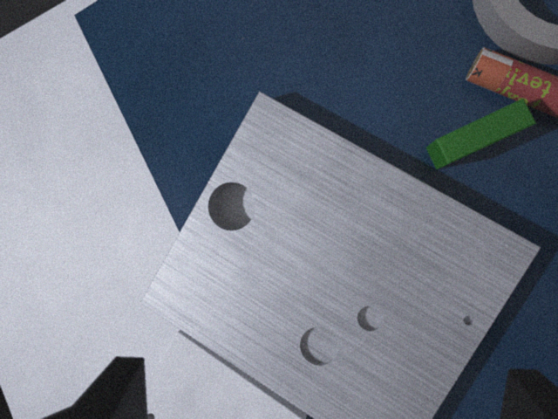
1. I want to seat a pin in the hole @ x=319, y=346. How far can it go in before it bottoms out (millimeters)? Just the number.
5
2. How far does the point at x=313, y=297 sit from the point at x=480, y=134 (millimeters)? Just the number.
138
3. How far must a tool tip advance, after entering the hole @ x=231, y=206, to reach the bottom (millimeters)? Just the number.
20
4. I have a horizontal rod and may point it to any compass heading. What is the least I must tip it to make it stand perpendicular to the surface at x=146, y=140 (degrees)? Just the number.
90
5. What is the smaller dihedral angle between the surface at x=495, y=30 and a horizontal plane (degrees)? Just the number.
90
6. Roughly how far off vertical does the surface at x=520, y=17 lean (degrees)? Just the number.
90
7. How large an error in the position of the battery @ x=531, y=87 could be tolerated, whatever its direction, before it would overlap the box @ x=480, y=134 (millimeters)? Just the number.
6
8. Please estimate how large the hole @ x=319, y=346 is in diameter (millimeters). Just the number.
24
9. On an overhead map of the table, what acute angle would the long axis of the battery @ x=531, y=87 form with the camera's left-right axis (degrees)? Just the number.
26
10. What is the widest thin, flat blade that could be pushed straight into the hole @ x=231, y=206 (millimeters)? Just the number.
32
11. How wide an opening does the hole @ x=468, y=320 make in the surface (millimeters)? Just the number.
6
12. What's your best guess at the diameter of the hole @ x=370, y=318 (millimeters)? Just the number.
16
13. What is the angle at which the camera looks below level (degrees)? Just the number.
81
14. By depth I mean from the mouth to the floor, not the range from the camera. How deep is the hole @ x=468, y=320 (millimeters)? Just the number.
5
